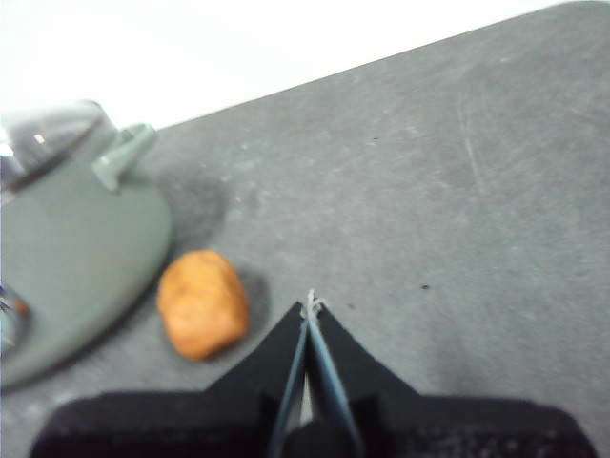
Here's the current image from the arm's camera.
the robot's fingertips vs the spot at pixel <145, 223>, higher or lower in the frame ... lower
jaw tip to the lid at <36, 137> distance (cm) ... 40.6
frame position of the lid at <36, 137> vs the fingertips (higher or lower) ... higher
